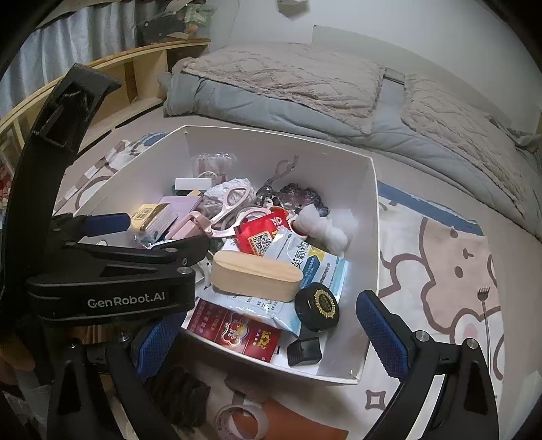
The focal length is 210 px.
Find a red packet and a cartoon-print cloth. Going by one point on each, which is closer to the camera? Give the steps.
Red packet: at (254, 236), depth ≈ 22.6 cm
Cartoon-print cloth: at (435, 266), depth ≈ 26.8 cm
Depths: 22.6 < 26.8
Closer to the camera: red packet
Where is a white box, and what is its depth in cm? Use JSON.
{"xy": [343, 176], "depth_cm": 27.6}
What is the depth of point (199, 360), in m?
0.18
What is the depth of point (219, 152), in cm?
31.4
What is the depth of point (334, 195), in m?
0.30
